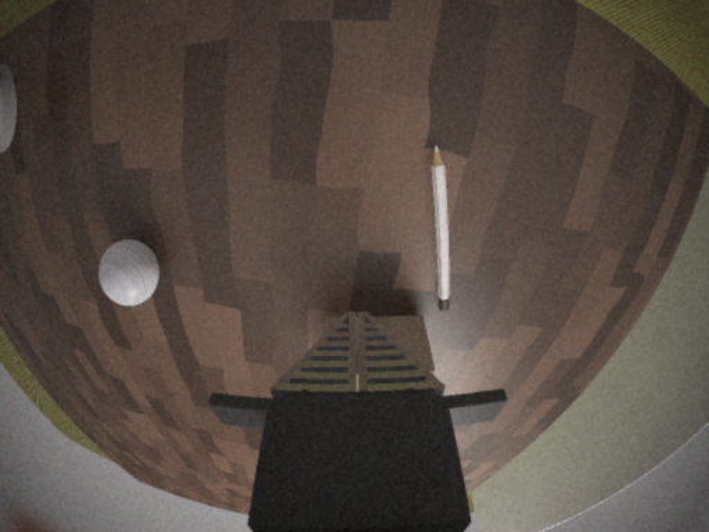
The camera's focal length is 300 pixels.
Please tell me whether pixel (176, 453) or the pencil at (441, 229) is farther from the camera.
Pixel (176, 453)
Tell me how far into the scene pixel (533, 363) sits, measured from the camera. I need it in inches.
10.2 inches
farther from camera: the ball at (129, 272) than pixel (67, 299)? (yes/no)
No
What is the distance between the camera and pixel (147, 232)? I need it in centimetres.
18.8 centimetres
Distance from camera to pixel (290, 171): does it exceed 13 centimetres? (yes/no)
Yes
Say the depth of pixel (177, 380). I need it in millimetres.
285 millimetres
